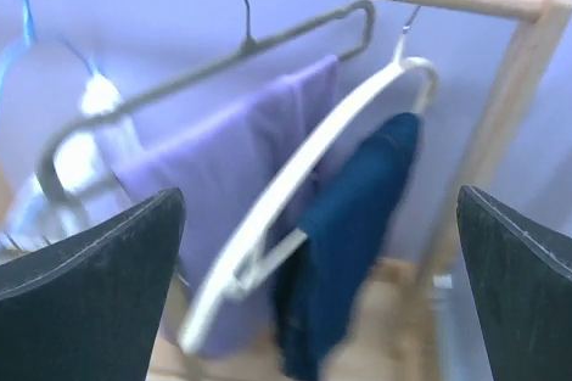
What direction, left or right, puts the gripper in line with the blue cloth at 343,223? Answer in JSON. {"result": "right"}
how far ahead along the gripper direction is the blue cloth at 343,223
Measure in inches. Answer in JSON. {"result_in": 4.5}
